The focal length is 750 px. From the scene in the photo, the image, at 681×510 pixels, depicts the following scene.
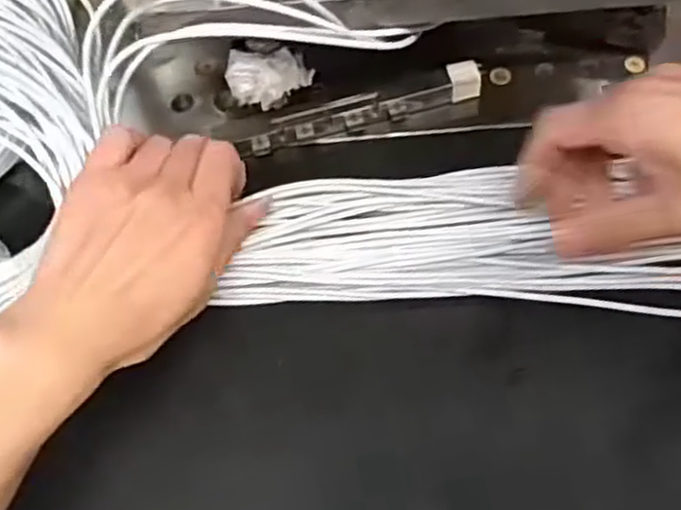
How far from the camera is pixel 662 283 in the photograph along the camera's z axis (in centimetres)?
40.8

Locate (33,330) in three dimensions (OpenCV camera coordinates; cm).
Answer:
(-13.7, 3.3, 34.6)

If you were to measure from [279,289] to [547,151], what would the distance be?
164mm

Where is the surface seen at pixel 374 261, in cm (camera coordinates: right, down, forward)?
(2.0, 0.3, 42.3)

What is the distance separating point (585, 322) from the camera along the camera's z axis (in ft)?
1.306

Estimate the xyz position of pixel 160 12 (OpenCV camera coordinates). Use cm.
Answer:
(-9.1, -12.3, 37.9)

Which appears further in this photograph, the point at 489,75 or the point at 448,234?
the point at 489,75

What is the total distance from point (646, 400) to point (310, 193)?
0.708 feet

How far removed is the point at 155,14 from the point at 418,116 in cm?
17.8

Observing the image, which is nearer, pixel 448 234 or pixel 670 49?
pixel 448 234

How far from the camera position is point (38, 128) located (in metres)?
0.409

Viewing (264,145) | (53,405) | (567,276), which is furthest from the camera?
(264,145)

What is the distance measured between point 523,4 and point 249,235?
195 millimetres

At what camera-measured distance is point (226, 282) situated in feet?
1.360

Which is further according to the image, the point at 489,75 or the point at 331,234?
the point at 489,75

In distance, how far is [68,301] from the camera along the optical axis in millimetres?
352

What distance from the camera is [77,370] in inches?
13.74

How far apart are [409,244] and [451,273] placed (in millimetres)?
29

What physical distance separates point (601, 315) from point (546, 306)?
0.030 metres

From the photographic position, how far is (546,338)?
0.397 metres

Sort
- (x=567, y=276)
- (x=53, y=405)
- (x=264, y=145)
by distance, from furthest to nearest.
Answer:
(x=264, y=145)
(x=567, y=276)
(x=53, y=405)

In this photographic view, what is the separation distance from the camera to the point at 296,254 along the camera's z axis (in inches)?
16.71

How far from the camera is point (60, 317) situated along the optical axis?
1.144ft
